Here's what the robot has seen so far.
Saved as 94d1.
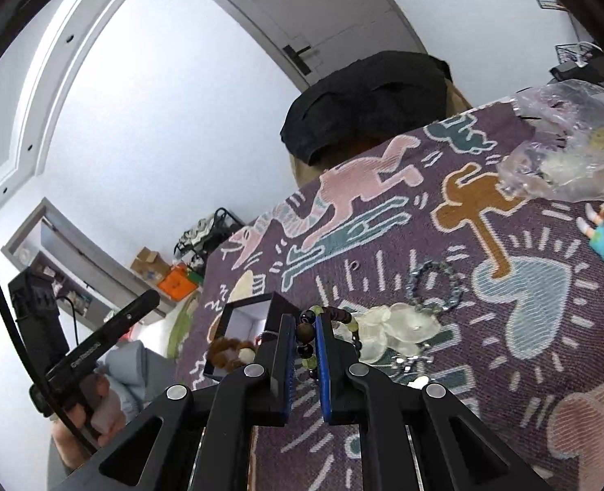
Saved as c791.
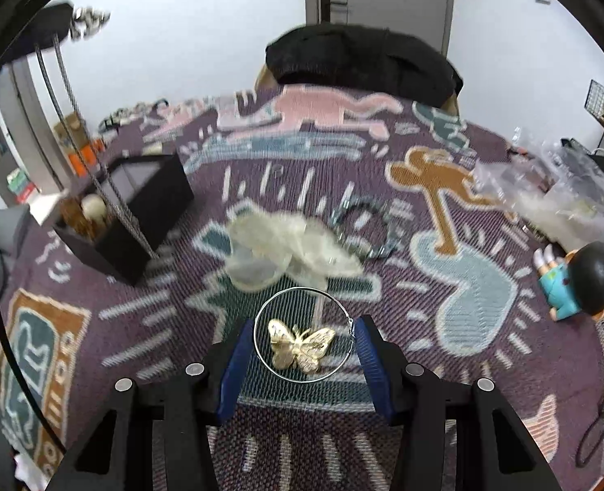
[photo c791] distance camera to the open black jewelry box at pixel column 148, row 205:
7 in
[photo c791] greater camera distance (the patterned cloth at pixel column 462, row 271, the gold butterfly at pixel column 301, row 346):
The patterned cloth
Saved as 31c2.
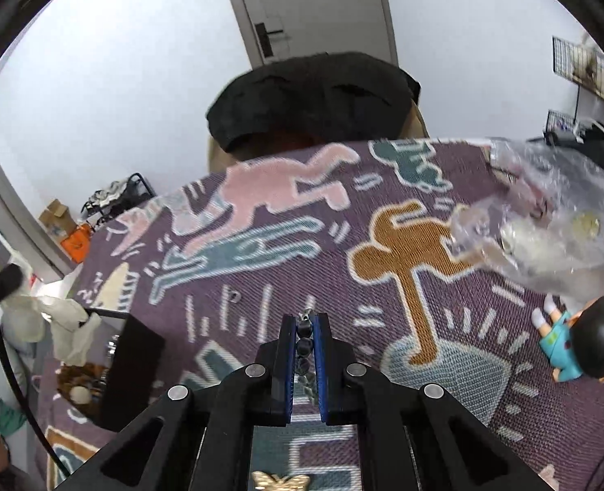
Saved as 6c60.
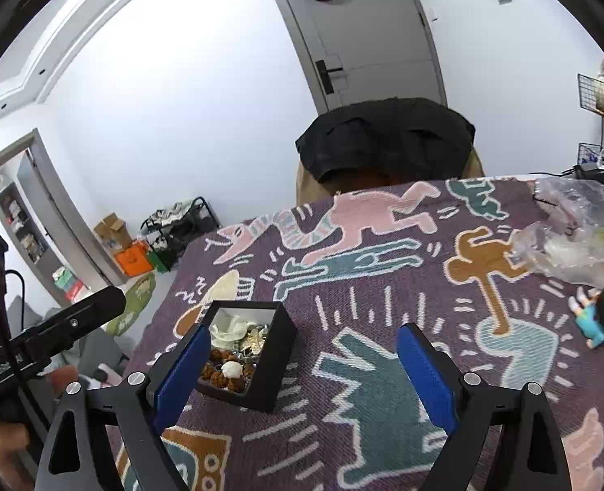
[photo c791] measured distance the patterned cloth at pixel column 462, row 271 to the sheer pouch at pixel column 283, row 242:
6 in
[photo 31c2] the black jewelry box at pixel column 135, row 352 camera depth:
7 in
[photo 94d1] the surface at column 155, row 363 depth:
51 in
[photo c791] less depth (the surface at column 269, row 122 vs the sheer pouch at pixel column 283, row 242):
The sheer pouch at pixel column 283, row 242
